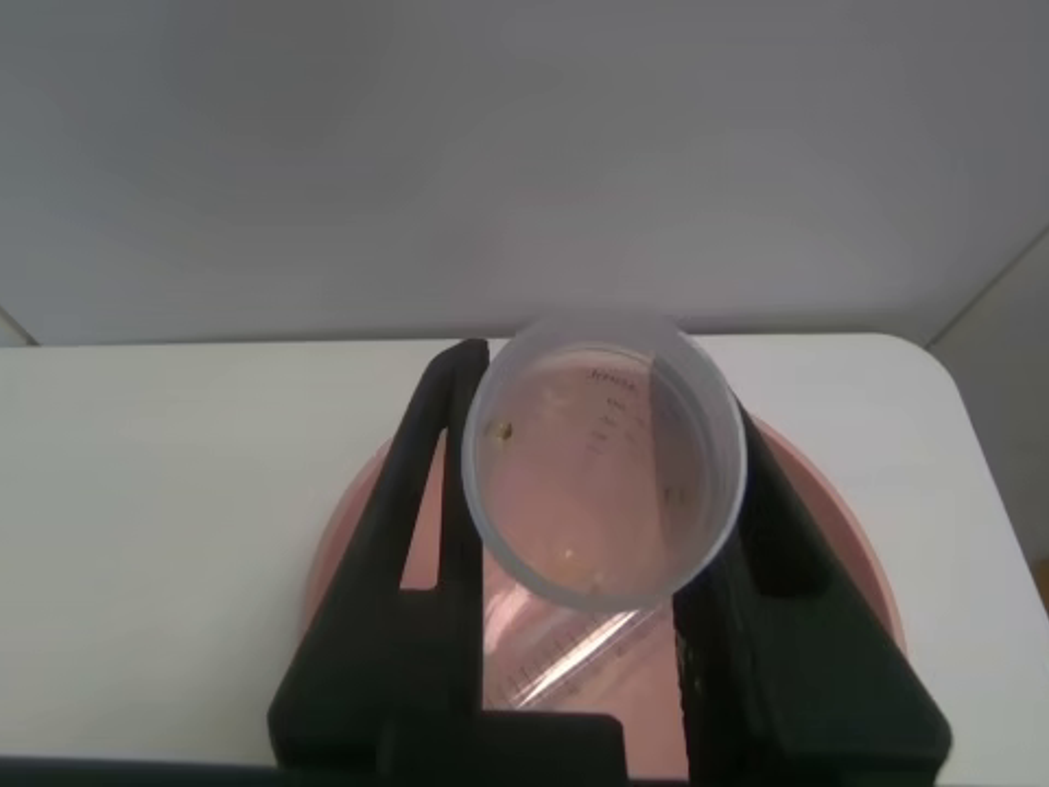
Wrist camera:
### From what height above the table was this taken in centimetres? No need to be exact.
About 25 centimetres.

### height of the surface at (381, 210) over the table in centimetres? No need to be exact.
About 7 centimetres.

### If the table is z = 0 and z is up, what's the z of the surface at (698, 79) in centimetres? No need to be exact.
About 12 centimetres.

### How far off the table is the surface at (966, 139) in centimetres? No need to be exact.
About 10 centimetres.

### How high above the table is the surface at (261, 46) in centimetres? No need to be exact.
About 13 centimetres.

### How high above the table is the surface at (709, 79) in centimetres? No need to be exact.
About 12 centimetres.

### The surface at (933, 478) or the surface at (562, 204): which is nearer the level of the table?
The surface at (933, 478).

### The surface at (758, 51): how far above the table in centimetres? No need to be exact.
About 13 centimetres.

